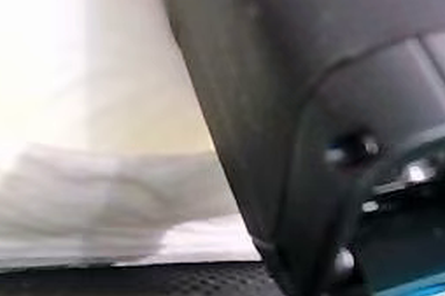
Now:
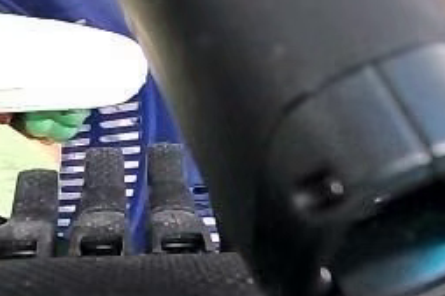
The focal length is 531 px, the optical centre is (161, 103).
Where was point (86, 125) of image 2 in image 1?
out of view
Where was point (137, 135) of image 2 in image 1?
out of view
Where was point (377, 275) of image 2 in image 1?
on the gripper
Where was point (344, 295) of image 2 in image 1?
on the gripper
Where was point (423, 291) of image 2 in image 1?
on the gripper
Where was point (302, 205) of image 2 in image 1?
on the gripper
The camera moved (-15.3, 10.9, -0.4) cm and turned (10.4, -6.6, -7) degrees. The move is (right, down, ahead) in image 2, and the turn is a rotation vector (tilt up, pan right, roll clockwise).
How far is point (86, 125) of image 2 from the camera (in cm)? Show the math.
Match in image 1: out of view, so can't triangulate
Depth by eye ≈ 51.5 cm
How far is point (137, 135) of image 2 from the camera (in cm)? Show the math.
Match in image 1: out of view, so can't triangulate
Depth by eye ≈ 48.9 cm
